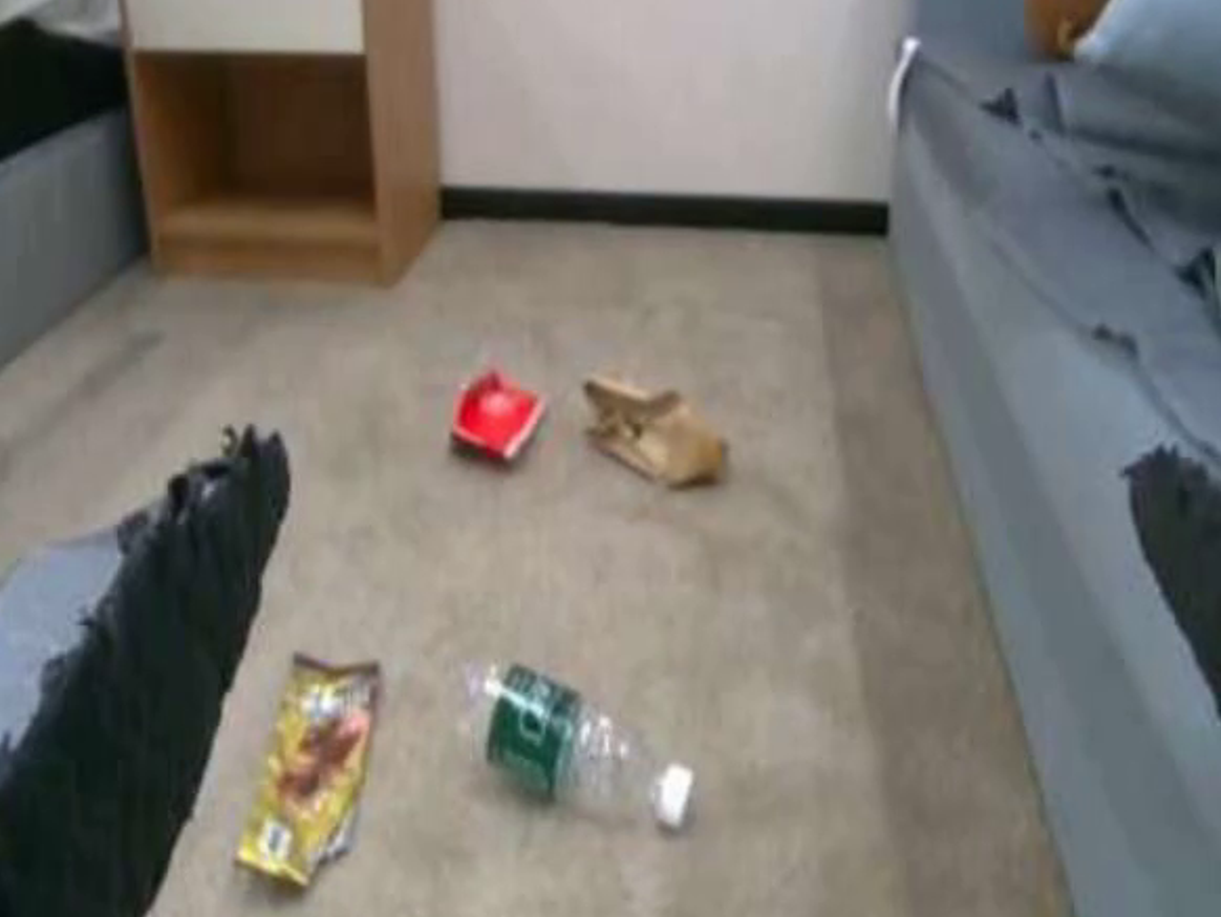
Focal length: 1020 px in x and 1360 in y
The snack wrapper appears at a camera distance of 78.0 cm.
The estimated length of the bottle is 21.2 cm.
